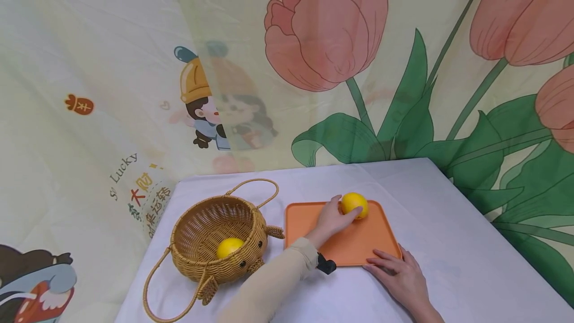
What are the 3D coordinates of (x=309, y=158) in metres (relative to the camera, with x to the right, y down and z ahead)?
(0.081, -0.014, 0.793)

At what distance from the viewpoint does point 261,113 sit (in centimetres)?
62.8

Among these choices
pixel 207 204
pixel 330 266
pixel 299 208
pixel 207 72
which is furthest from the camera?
pixel 299 208

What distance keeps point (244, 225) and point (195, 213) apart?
151 millimetres

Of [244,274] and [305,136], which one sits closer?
[244,274]

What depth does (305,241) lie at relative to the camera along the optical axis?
455mm

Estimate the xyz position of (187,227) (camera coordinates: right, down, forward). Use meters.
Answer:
(-0.278, 0.203, 0.584)

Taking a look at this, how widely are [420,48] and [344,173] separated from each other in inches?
19.02

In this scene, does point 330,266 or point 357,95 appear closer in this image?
point 330,266

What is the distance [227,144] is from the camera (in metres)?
0.723

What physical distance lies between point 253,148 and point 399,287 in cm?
58.0

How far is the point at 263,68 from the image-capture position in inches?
20.71

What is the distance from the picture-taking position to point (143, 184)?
0.732m

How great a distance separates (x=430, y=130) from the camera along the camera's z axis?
76.0 cm

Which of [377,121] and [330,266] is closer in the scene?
[330,266]

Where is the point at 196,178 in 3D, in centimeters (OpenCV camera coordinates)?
(-35.3, 7.2, 81.7)

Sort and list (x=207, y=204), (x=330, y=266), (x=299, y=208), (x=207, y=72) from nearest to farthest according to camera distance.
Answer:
(x=330, y=266)
(x=207, y=72)
(x=207, y=204)
(x=299, y=208)

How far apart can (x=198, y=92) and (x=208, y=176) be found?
14.92 inches

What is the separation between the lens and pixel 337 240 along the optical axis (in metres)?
0.606

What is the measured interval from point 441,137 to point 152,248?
1023 mm

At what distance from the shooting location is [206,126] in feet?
2.183

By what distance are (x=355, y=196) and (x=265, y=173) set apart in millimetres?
357

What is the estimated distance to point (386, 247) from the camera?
1.846 feet
